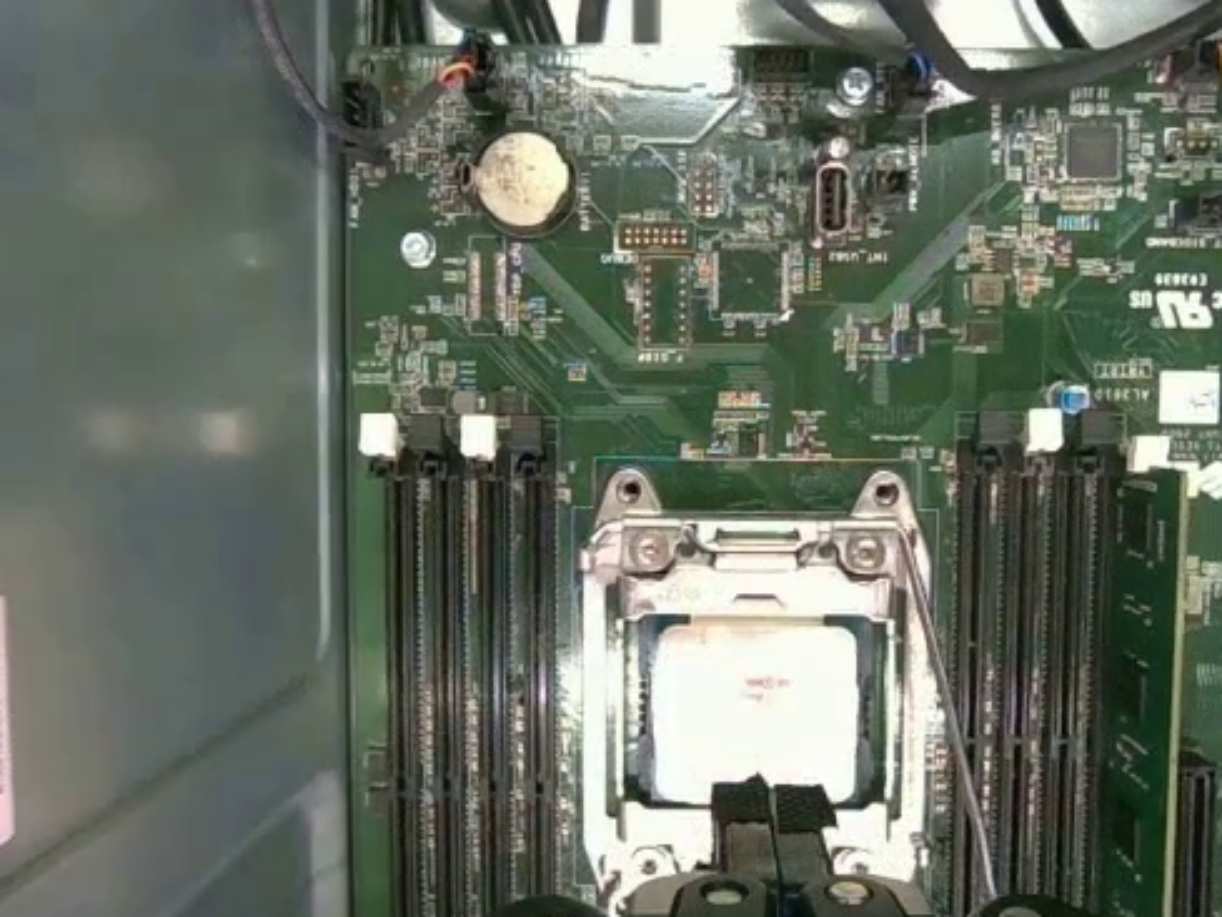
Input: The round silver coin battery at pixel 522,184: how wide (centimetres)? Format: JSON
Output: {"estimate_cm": 2.0}
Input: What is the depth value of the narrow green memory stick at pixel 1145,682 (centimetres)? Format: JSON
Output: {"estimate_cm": 19.9}
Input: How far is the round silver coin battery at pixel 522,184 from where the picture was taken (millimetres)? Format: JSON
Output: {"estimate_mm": 212}
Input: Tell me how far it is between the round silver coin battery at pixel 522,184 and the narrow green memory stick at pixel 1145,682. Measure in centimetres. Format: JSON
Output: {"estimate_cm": 16.5}
